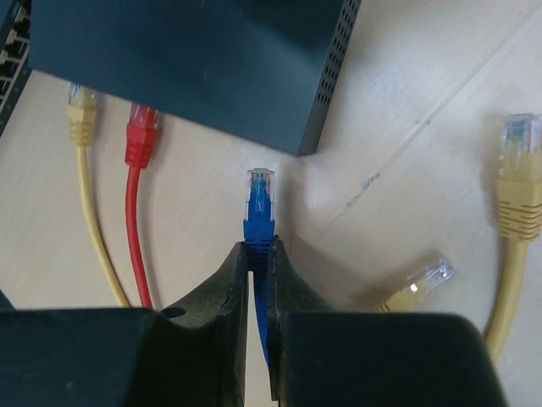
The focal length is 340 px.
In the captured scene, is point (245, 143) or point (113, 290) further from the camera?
point (113, 290)

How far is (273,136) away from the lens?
5.10 inches

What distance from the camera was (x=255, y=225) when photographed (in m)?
0.139

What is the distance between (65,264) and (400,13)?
249 mm

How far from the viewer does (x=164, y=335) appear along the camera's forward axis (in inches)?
1.39

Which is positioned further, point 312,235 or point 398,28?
point 312,235

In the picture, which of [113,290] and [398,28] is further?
[113,290]

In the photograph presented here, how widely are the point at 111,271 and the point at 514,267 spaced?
21.2 centimetres

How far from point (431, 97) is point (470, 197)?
4.2 centimetres

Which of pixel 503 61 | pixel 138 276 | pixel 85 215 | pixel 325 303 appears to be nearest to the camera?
pixel 325 303

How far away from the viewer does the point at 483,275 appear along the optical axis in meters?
0.132

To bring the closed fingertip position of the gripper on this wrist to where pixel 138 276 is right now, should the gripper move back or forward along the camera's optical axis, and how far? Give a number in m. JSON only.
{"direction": "forward", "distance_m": 0.044}

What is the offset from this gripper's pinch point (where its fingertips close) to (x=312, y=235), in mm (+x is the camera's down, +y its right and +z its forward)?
(-5, 24, 8)

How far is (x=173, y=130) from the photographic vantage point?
178mm

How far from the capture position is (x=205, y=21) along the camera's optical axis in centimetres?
13.4

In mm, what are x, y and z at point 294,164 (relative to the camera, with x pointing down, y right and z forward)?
(-19, 10, 155)

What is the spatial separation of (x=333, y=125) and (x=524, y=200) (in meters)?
0.077

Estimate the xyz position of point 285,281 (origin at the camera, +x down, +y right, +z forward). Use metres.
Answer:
(0.022, 0.004, 0.097)

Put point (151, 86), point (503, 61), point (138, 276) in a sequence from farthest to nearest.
point (138, 276)
point (151, 86)
point (503, 61)

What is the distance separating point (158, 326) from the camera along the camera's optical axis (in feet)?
0.111

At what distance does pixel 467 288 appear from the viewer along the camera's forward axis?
0.135 metres

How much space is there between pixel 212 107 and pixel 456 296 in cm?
12.8

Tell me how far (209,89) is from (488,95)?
10.7cm

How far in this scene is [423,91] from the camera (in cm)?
12.9

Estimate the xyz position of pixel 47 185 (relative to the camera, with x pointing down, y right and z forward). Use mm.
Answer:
(-14, -153, 225)

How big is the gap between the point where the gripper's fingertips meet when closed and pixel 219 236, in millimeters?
37

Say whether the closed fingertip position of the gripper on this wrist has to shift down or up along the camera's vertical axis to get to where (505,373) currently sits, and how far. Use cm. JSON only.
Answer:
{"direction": "down", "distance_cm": 4.9}
